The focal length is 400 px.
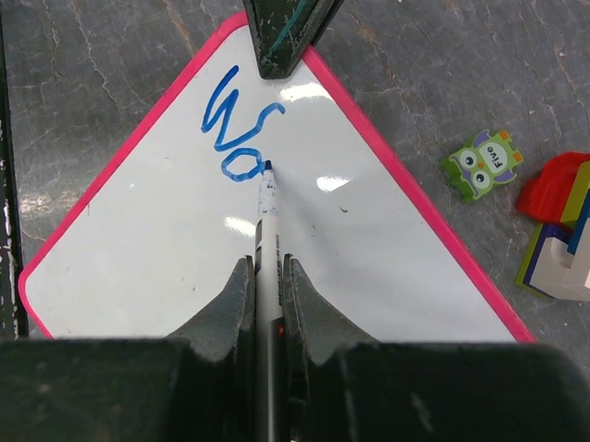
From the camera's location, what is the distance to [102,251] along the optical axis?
238 mm

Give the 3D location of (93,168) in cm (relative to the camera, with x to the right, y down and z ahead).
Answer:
(-17.3, -4.6, 33.3)

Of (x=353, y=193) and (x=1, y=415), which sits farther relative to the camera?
(x=353, y=193)

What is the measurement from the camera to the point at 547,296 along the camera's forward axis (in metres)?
0.385

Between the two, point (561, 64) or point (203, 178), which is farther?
point (561, 64)

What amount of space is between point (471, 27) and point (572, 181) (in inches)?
7.31

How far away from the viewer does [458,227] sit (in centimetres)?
39.0

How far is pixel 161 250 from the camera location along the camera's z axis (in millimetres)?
221

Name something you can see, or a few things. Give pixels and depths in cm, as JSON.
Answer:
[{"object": "board", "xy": [164, 257], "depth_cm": 22.2}, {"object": "white marker", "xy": [265, 235], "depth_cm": 13.8}, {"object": "green owl eraser", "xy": [482, 163], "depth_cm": 38.2}]

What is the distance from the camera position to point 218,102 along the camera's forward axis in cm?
18.4

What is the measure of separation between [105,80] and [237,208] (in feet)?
0.774

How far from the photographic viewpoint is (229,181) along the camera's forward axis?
19.4 cm

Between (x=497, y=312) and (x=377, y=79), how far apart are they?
286 mm

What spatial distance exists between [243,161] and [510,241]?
1.046 ft

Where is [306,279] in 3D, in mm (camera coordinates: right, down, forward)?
(3, 17, 115)

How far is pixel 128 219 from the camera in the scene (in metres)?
0.223

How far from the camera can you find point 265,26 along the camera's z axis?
0.512 ft
